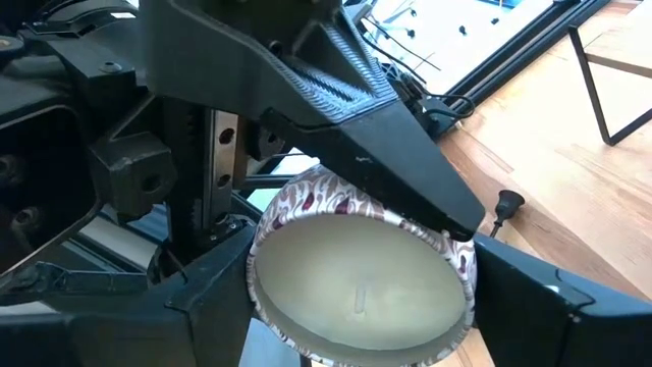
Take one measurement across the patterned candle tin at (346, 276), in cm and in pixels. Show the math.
True size ≈ 6.3 cm
Edges: (256, 232), (464, 335)
Size in the image = √((464 − 256)² + (335 − 232)²) = 232 px
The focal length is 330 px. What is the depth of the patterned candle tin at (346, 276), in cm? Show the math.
Distance from the camera = focal length × true size ÷ size in the image = 330 × 6.3 ÷ 232 = 9.0 cm
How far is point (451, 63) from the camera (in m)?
0.741
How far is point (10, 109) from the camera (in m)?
0.077
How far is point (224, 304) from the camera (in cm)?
7.5
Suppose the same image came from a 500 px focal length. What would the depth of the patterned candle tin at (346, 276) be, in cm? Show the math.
Distance from the camera = focal length × true size ÷ size in the image = 500 × 6.3 ÷ 232 = 13.6 cm
